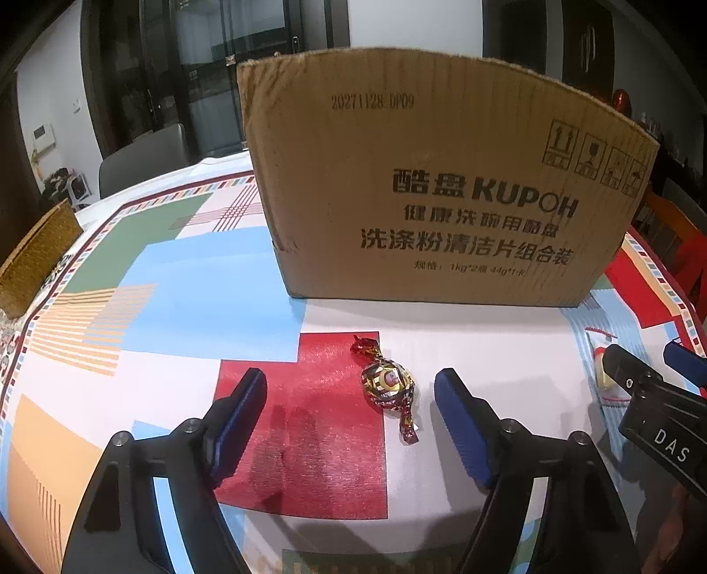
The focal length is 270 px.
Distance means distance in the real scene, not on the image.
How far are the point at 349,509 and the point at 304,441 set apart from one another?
0.042m

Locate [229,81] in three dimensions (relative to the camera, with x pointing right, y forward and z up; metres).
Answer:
(-1.399, 2.146, 2.534)

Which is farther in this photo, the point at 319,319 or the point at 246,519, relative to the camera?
the point at 319,319

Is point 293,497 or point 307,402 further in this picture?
point 307,402

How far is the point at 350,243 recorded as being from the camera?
5.70 inches

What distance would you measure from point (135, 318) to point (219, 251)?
0.338ft

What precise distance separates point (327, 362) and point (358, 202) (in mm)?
88

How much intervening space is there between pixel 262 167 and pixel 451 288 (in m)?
0.130

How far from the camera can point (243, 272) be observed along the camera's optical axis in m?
0.211

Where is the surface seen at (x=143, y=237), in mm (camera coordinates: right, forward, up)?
(-279, 282, 85)

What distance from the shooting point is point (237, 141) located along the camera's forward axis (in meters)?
1.208

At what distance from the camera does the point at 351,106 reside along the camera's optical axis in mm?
88

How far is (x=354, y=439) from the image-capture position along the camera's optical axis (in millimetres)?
122

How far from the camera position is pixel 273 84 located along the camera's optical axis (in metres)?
0.081

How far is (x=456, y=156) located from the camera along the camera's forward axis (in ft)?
0.325

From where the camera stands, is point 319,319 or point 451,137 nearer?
point 451,137

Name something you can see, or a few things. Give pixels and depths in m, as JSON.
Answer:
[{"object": "counter", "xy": [167, 273], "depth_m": 0.220}]

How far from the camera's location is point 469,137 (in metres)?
0.091
